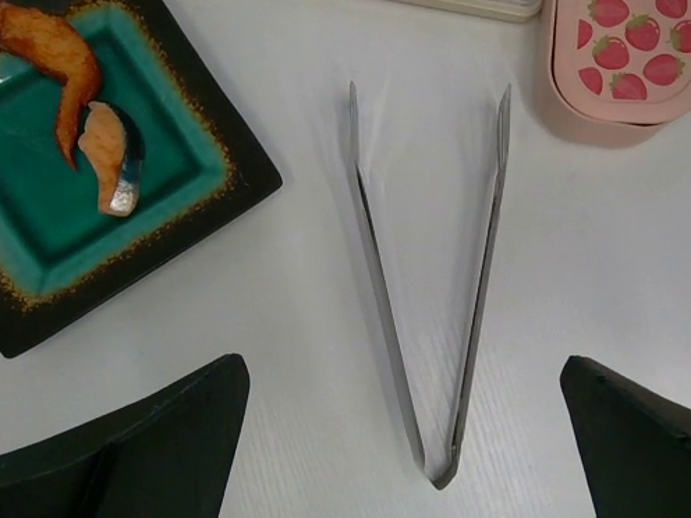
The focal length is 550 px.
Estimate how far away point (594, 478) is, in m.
0.13
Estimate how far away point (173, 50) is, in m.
0.36
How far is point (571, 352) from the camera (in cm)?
38.1
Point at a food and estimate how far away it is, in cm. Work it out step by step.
Location: (112, 145)
Edge pixels: (110, 106), (110, 213)
Apparent span = 213 - 106 = 107 px
Physical span ≈ 7.1 cm
Depth = focal length × physical span / apparent span = 550 × 7.1 / 107 = 36.5 cm
